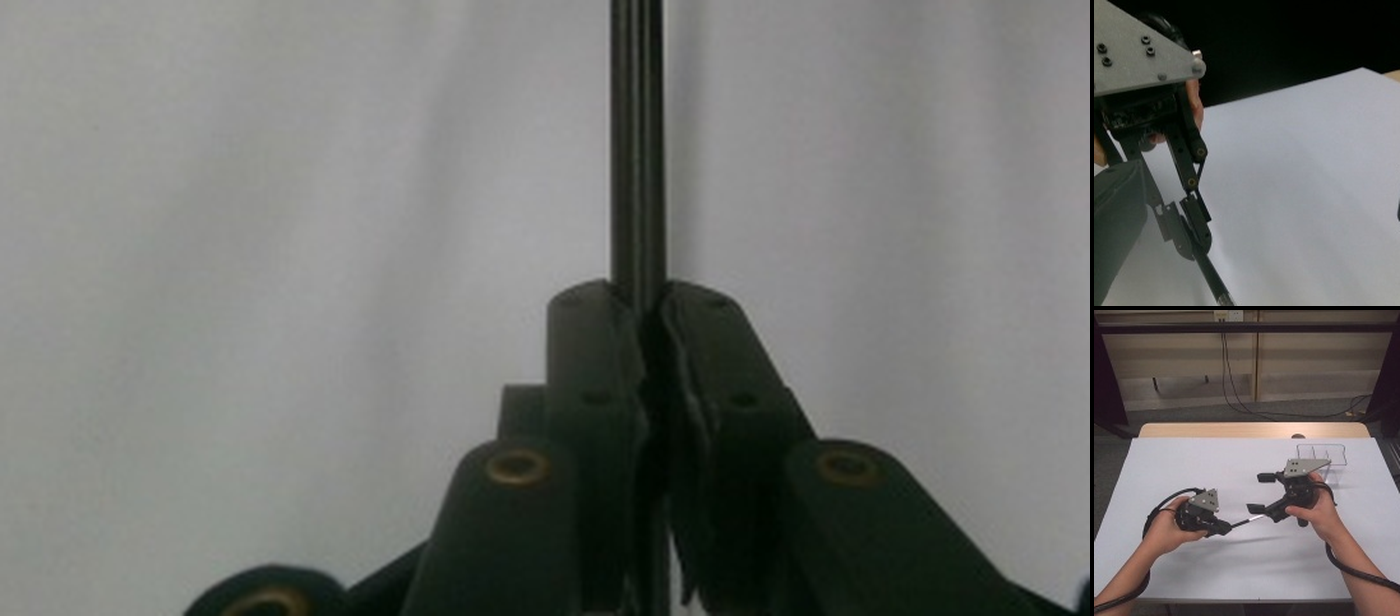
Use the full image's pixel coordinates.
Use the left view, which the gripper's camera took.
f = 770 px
The distance from the camera to point 851,57 is 19.0 cm.
Point 474,364 has a depth from the camera of 15.5 cm.
In this image, the depth of point 354,261 is roughly 16.4 cm.
The vector from point 474,364 to point 354,261 has a length of 3.5 cm.
Seen from the camera, point 178,564 lies at a depth of 13.9 cm.
From the look of it, point 273,188 is 17.1 cm from the camera.
The direct distance between point 851,57 and point 273,188 works out to 14.4 cm.
